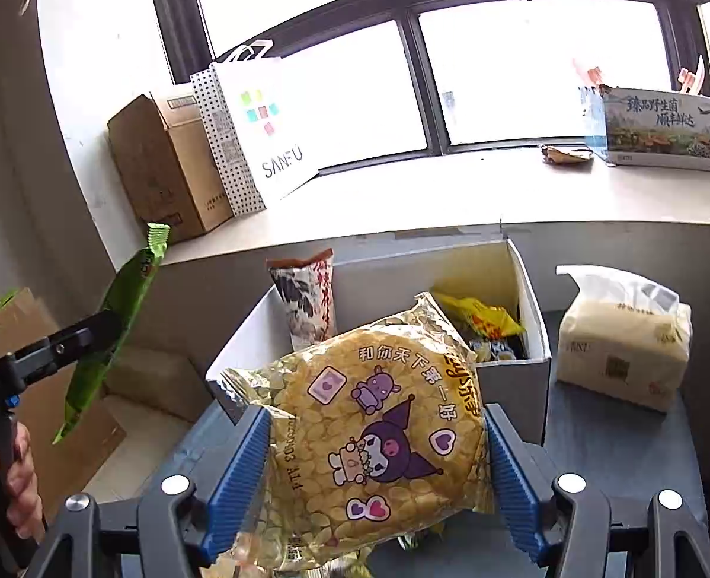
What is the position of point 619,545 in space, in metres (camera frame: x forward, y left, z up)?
(0.050, -0.060, -0.057)

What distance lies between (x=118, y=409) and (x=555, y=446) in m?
1.187

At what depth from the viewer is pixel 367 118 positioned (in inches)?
38.75

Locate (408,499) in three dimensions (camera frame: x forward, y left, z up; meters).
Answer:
(0.094, -0.015, -0.062)

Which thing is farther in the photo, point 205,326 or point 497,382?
point 205,326

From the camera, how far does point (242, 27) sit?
0.938m

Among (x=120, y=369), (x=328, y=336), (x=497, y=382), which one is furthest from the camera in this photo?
(x=120, y=369)

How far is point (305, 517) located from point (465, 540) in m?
0.203

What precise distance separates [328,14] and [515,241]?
85.8cm

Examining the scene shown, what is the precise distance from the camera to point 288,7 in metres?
0.860

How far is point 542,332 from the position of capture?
0.238 m

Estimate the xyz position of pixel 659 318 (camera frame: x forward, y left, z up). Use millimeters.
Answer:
(248, -278, -21)

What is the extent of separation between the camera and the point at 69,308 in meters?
1.077

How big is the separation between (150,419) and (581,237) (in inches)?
42.40

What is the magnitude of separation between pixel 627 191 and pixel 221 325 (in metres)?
0.786

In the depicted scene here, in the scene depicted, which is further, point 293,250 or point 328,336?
point 293,250

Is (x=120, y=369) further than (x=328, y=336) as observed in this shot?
Yes

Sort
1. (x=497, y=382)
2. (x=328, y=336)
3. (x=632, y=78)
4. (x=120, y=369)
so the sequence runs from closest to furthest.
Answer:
(x=497, y=382) → (x=328, y=336) → (x=632, y=78) → (x=120, y=369)

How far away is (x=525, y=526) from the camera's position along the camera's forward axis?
0.209 feet

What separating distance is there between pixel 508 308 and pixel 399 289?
0.135m

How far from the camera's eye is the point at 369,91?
932mm

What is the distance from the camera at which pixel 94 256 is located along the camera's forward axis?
2.760 ft

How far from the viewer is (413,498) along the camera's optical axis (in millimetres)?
94
